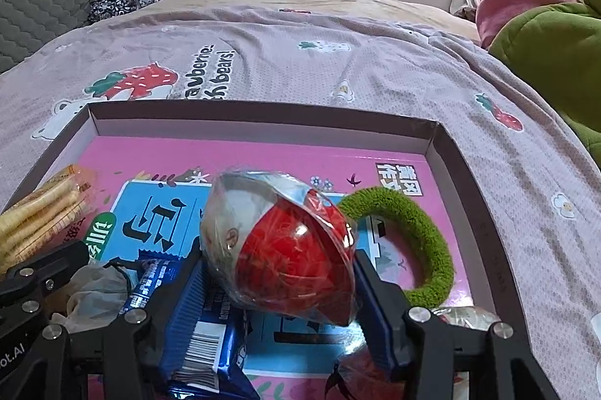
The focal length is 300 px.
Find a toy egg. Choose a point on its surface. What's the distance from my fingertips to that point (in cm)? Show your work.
Where the fingertips would meet: at (281, 262), depth ~ 12.9 cm
Toy egg: at (282, 248), depth ~ 9.0 cm
Forward = object depth - fingertip depth = 9.0 - 12.9 = -3.9 cm
Right of the fingertips ~ 0.0 cm
Down from the fingertips ~ -1.5 cm
Distance = sqrt(forward**2 + right**2 + down**2) = sqrt((-3.9)**2 + 0.0**2 + (-1.5)**2) = 4.2 cm
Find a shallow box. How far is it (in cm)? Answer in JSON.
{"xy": [262, 111], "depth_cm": 22.2}
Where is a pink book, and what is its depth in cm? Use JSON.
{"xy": [316, 160], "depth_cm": 21.5}
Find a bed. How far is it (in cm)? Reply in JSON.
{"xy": [379, 67], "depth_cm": 35.0}
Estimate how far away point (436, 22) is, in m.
0.78
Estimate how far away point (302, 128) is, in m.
0.23
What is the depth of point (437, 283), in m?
0.13
